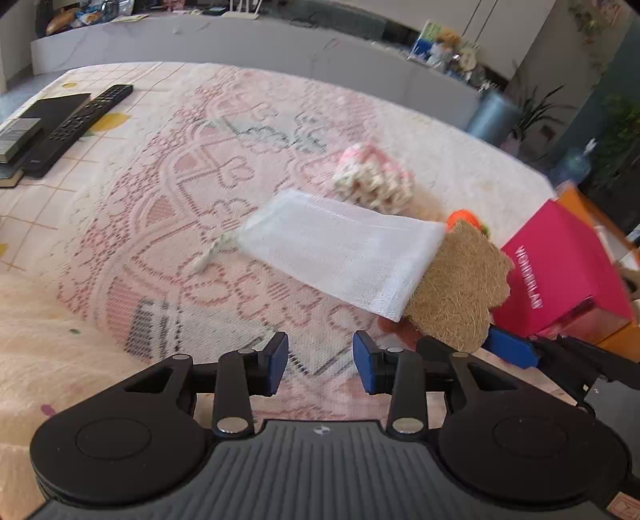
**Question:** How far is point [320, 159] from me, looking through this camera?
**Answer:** roughly 12.8 inches

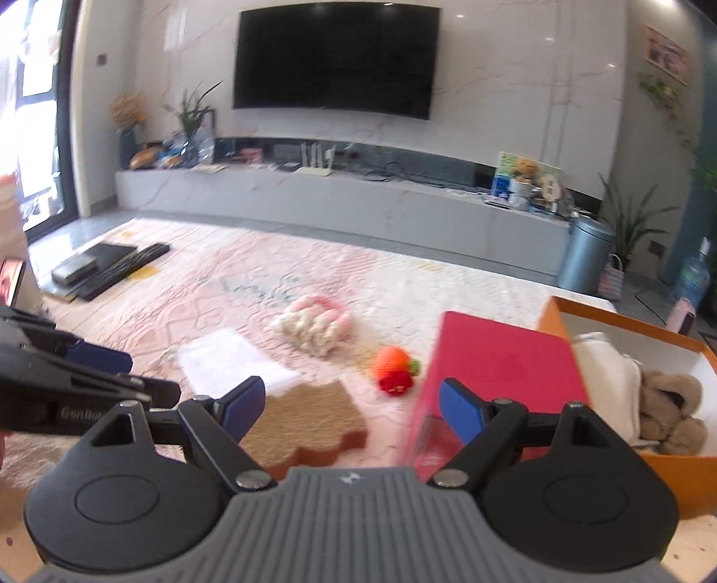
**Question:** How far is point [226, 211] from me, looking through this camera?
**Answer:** roughly 74.8 inches

